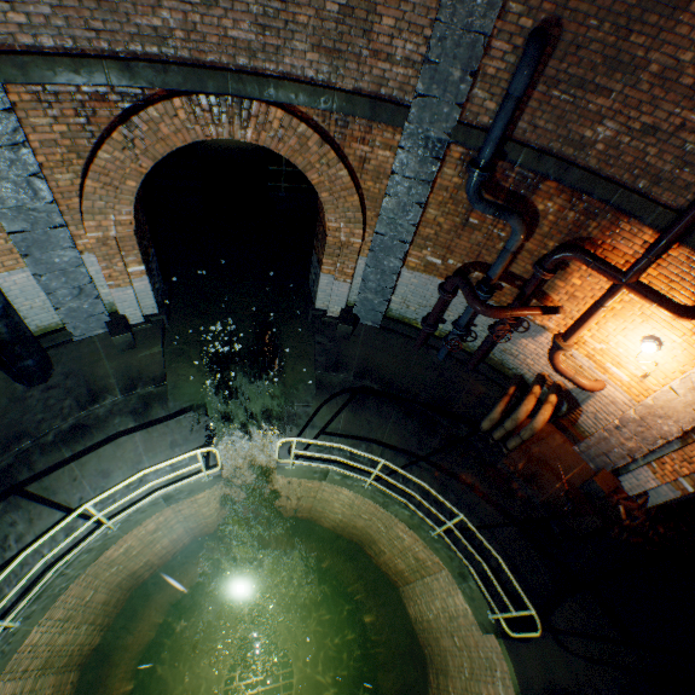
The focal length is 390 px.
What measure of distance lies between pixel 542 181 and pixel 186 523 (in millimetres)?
10018

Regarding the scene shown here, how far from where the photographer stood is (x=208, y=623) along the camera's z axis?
1434 centimetres

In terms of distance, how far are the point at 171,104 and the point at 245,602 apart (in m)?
16.2

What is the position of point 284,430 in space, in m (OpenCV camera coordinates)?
(-1.19, 1.59, 7.51)

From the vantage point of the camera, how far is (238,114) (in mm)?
5292

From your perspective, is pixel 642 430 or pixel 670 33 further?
pixel 642 430

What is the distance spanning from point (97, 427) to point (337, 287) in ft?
16.6

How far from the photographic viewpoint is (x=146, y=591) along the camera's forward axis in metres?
10.6

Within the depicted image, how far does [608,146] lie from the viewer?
4.90 meters

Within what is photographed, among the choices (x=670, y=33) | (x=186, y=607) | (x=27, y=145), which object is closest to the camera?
(x=670, y=33)

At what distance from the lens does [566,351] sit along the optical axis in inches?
258

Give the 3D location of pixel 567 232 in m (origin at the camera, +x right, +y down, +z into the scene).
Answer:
(3.42, -1.79, 5.85)

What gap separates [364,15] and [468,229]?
3365 mm

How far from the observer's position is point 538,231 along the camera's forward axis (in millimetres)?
6064

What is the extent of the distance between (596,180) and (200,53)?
17.8 feet

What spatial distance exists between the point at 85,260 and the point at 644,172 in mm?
8349

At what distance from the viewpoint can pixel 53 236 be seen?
5.68 metres

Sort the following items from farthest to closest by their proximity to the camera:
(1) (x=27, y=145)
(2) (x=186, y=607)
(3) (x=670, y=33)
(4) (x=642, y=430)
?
(2) (x=186, y=607) → (4) (x=642, y=430) → (1) (x=27, y=145) → (3) (x=670, y=33)

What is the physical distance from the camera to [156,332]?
786 centimetres

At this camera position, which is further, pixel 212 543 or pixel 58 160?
pixel 212 543

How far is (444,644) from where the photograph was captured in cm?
880

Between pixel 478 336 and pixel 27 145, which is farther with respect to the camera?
pixel 478 336

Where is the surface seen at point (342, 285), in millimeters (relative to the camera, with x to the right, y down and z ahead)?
(-89, -1303, 8067)
